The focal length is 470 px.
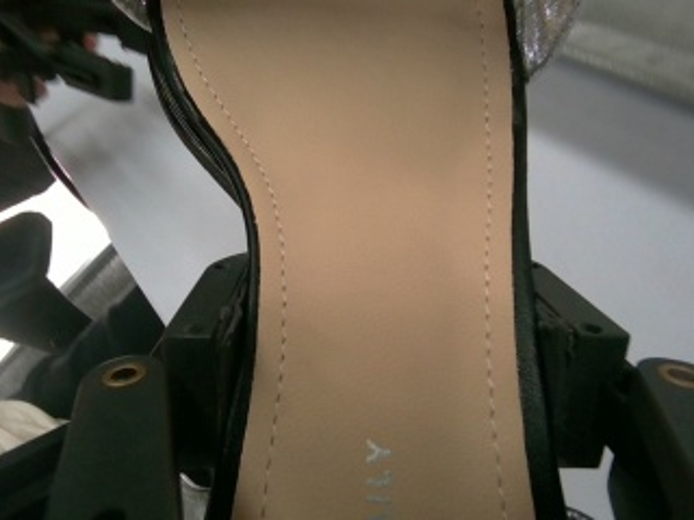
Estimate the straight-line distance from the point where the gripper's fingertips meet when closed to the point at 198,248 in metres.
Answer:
0.23

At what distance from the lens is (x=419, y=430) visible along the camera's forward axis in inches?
2.49

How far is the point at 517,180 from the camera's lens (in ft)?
0.25

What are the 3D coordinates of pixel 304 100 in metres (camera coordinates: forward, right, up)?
(0.073, -0.007, 0.025)

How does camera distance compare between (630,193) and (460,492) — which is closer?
(460,492)

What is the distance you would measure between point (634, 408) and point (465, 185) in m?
0.04

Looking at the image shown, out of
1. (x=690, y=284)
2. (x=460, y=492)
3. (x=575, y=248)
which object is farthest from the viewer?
(x=575, y=248)

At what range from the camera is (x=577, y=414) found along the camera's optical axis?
6.8 centimetres

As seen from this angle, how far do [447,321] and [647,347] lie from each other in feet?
0.58

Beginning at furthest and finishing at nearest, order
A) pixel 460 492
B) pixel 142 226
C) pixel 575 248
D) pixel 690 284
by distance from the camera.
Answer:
1. pixel 142 226
2. pixel 575 248
3. pixel 690 284
4. pixel 460 492

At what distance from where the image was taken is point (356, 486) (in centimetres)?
6.1

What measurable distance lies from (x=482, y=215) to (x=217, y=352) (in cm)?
4.3

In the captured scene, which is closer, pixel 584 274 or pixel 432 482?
pixel 432 482

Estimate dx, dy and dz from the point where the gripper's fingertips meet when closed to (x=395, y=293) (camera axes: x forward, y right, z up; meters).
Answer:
(-0.045, 0.002, 0.002)

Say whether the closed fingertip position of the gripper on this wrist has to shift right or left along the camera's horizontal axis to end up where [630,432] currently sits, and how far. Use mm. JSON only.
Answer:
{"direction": "right", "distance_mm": 34}

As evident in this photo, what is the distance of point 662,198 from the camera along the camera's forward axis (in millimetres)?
223

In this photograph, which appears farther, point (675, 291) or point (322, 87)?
point (675, 291)

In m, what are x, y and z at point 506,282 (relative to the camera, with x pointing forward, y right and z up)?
(0.069, 0.023, -0.003)

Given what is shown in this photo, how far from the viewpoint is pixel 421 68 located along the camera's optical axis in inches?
2.94

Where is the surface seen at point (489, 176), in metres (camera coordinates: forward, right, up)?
(0.073, 0.022, 0.013)

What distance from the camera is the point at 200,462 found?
0.220ft

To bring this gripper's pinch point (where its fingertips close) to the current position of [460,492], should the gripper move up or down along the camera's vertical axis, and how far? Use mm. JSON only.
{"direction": "down", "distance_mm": 24}

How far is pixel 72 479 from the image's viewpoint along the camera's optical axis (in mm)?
48

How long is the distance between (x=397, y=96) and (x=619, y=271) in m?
0.19

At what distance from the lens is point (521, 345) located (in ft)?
0.22

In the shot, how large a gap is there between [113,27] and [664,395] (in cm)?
36.8
